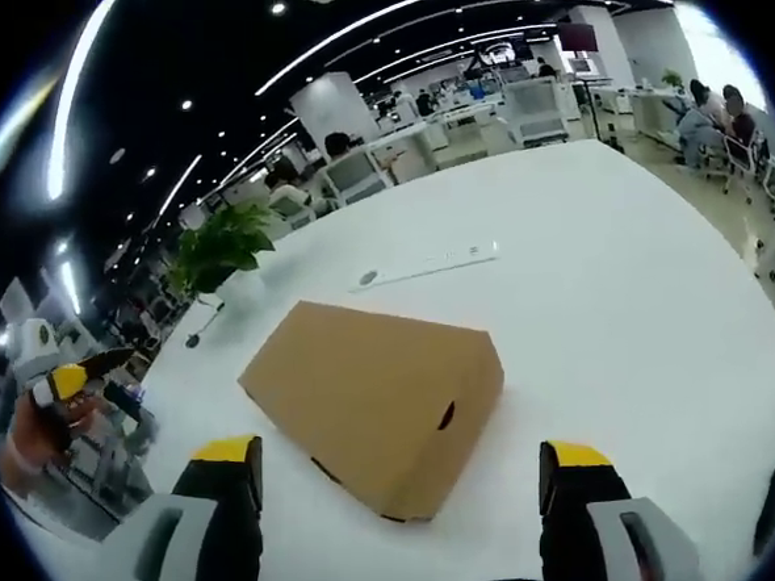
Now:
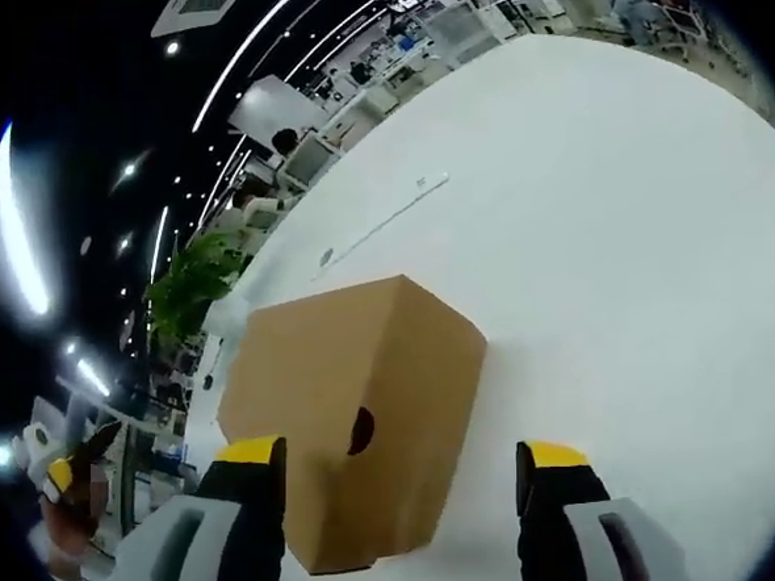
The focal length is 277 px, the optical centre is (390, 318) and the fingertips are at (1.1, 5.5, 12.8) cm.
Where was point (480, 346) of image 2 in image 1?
[501, 387]
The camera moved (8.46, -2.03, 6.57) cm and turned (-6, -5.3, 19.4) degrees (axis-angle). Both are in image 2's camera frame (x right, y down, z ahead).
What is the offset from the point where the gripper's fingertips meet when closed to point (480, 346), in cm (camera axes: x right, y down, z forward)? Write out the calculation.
In image 1: (501, 387)
Lens distortion: too large to triangulate
Estimated depth ≈ 17.9 cm
Right of the camera ≈ 6.0 cm
Down from the camera ≈ 1.8 cm
Offset = (right, down, depth) - fingertips = (6.0, 1.8, 17.9) - (1.1, 5.5, 12.8) = (4.9, -3.7, 5.1) cm
Between the fingers? no
